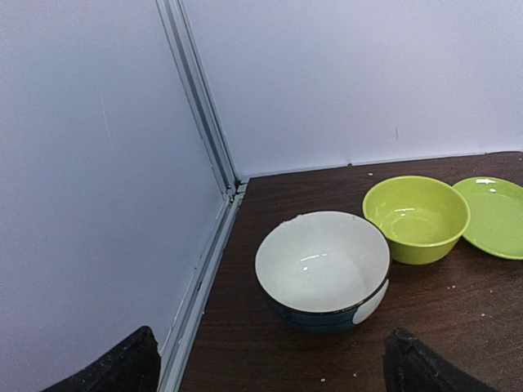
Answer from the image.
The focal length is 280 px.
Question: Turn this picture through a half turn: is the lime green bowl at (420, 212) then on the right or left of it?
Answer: Left

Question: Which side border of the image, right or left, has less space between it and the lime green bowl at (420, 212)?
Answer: Right

